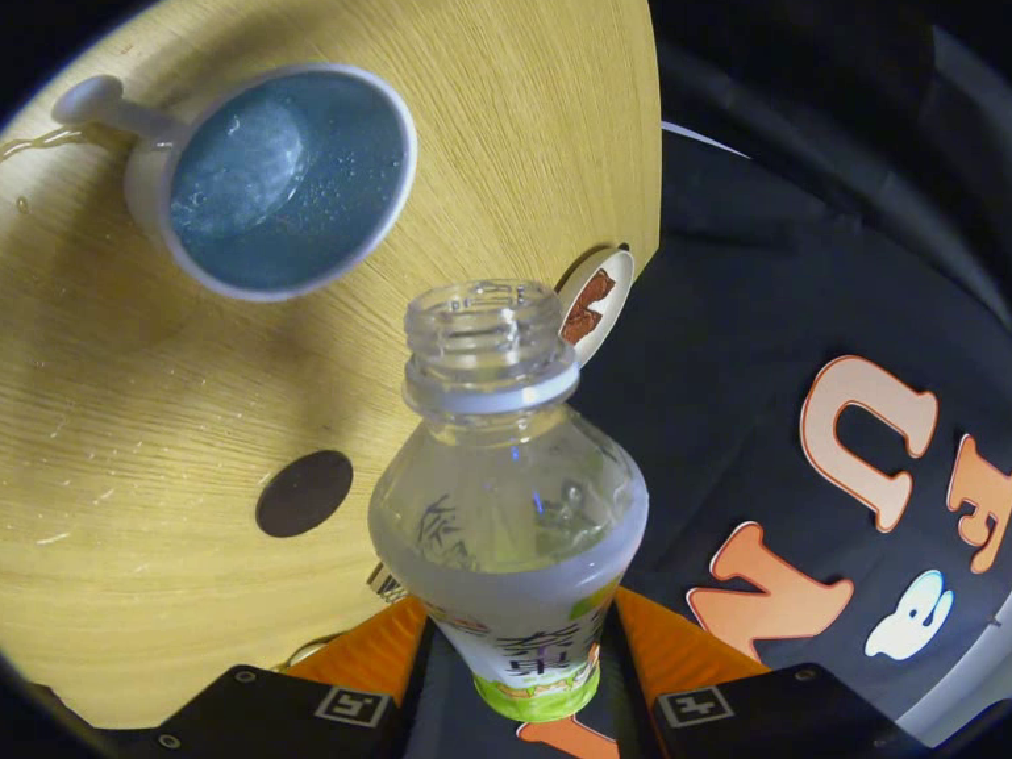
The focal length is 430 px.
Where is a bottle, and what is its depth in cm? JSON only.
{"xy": [509, 496], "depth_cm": 8.2}
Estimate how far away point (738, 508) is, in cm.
60.7
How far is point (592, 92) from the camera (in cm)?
30.6
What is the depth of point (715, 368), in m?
0.680
